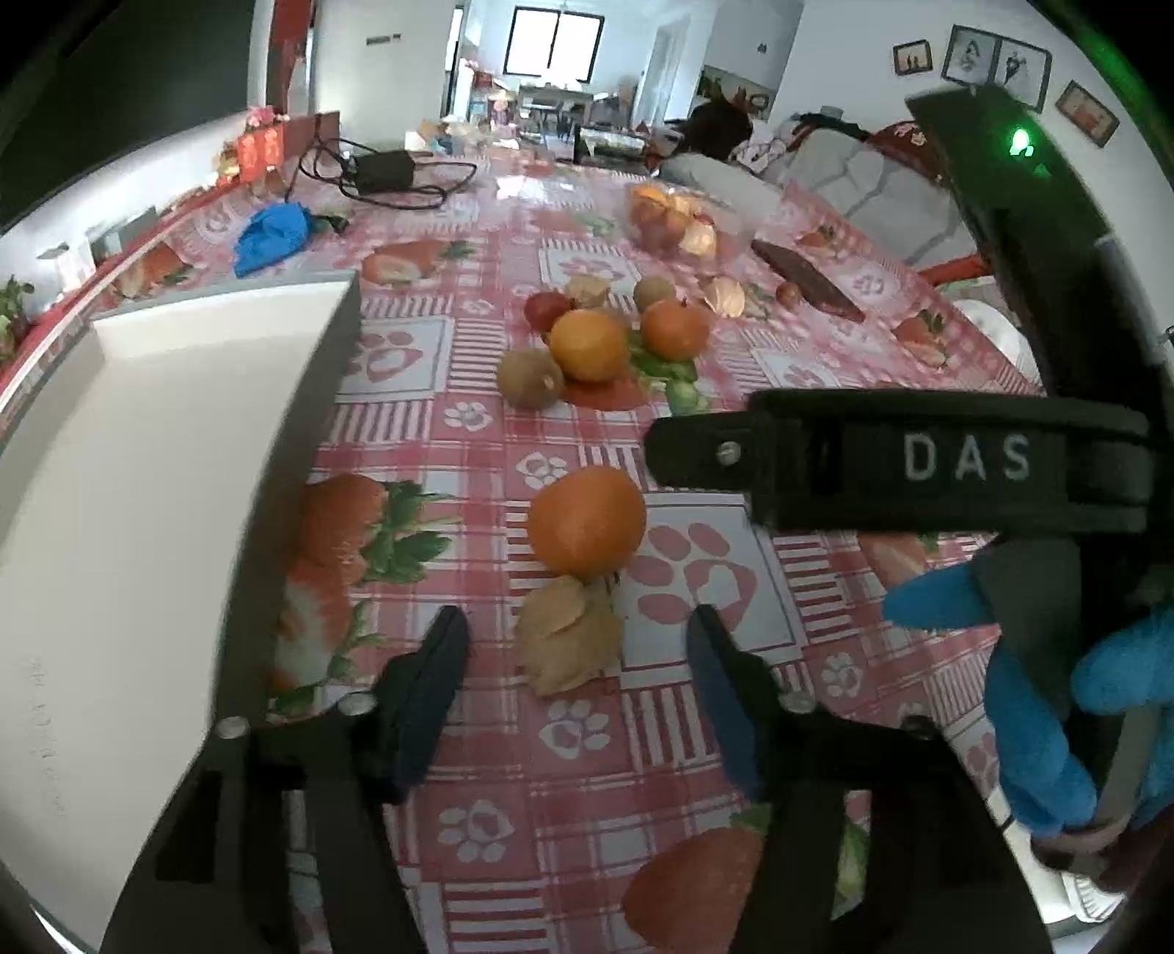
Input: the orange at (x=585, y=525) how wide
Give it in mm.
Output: 35 mm
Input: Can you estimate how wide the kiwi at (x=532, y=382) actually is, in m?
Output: 0.027 m
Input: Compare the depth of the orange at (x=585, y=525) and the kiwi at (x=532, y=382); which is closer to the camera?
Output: the orange
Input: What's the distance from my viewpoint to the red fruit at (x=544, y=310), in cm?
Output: 21.7 cm
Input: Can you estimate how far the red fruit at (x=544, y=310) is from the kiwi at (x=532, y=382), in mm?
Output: 66 mm
